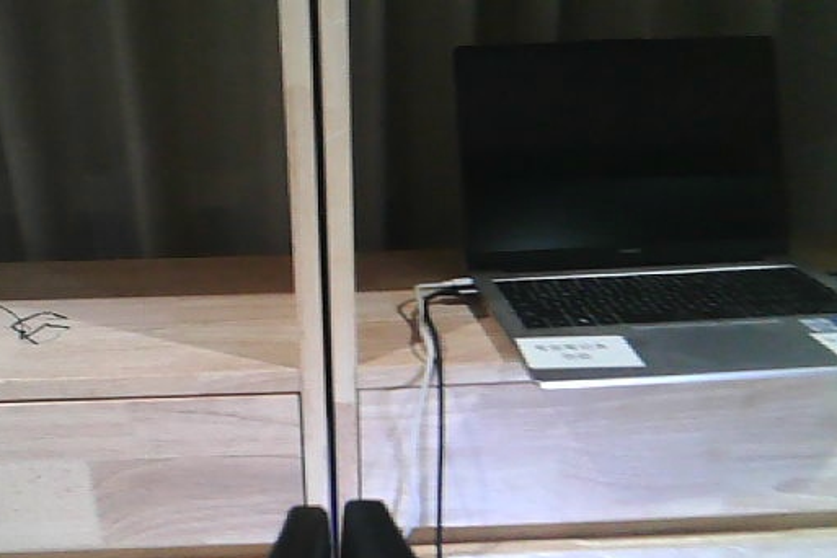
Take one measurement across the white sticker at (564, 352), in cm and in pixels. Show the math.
Actual size ~ 8.2 cm
Opposite edges: (523, 353), (635, 351)
Apparent size = sqrt((635 - 523)**2 + (353 - 351)**2) = 112 px
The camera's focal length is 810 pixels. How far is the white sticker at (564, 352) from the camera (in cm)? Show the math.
Distance from the camera = focal length * actual size / apparent size = 810 * 8.2 / 112 = 59.3 cm
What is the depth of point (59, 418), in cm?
59.9
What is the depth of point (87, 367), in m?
0.616
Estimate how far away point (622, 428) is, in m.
0.632
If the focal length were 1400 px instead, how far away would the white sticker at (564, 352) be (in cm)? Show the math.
Distance from the camera = focal length * actual size / apparent size = 1400 * 8.2 / 112 = 102.5 cm
